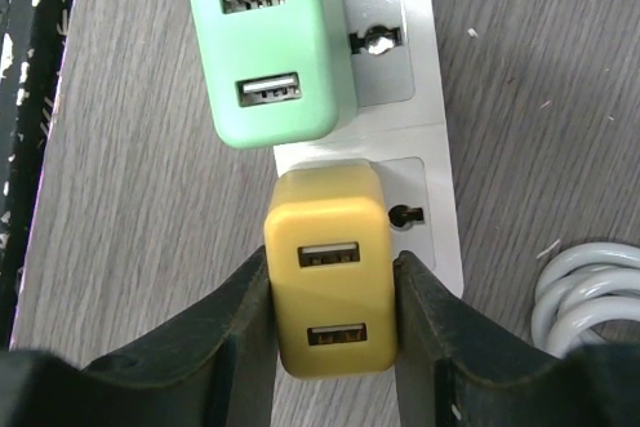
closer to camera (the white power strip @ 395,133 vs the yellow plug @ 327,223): the yellow plug
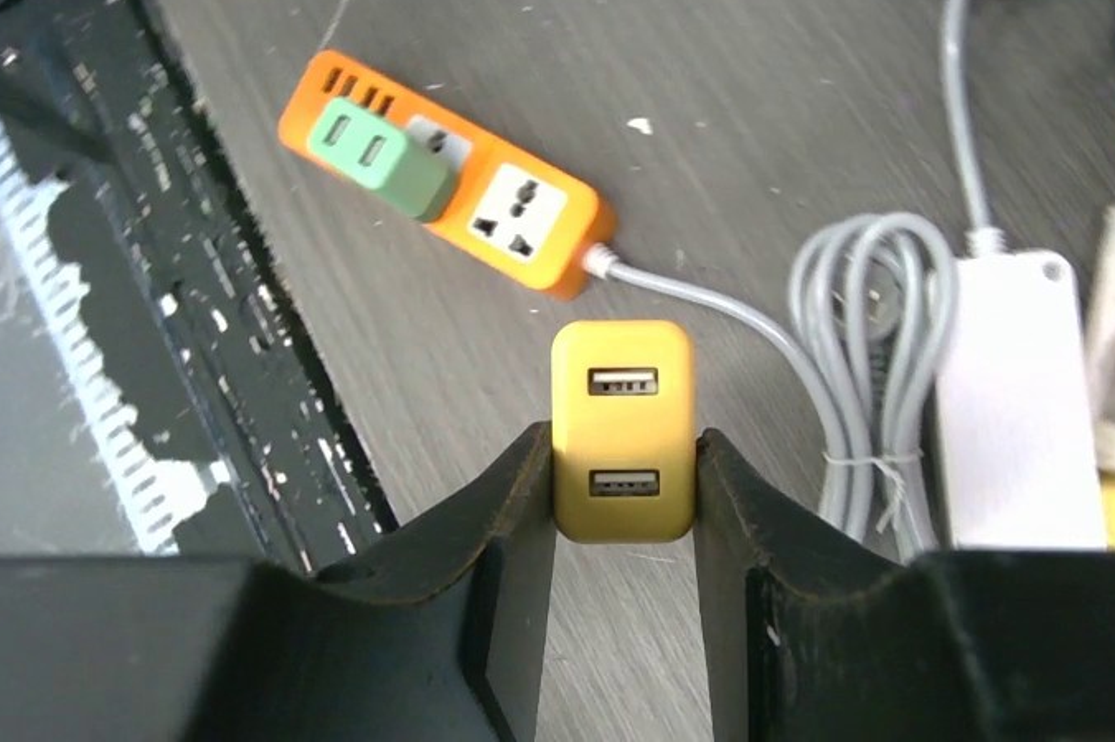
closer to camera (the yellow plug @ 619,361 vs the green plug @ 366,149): the yellow plug
